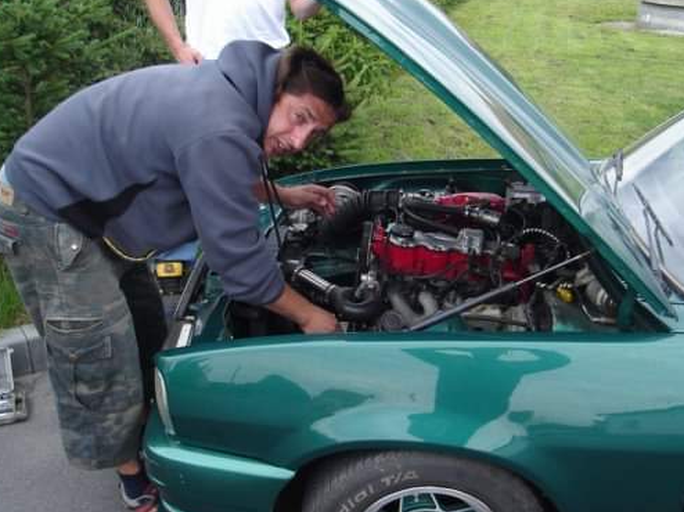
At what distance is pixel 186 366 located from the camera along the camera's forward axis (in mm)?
2198

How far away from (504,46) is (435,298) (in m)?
7.38

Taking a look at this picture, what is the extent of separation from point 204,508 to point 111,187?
36.5 inches

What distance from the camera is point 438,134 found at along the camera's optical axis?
6.50 metres

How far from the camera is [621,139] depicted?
21.3 ft

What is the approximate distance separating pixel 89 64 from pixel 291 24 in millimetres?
1545

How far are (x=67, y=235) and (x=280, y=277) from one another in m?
0.64

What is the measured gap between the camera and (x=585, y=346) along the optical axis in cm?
205

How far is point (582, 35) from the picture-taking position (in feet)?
33.6

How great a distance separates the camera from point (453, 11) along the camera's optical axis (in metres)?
11.7

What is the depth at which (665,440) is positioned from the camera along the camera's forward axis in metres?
2.01

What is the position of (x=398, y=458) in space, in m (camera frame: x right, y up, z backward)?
(0.15, -0.53, -2.13)

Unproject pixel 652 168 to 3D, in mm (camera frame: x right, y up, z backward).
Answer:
(1121, 317, -2886)

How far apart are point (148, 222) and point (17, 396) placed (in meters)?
1.65

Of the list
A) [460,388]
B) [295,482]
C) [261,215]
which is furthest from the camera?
[261,215]

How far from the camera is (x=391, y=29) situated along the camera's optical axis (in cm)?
208

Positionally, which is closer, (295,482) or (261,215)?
(295,482)

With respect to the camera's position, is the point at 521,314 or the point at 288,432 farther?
the point at 521,314

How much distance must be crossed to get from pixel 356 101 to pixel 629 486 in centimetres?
348

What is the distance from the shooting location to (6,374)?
368cm

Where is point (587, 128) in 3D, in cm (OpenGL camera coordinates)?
(206, 107, -672)

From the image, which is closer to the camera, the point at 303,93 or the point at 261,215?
the point at 303,93

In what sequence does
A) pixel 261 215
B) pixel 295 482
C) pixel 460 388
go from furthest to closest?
pixel 261 215, pixel 295 482, pixel 460 388
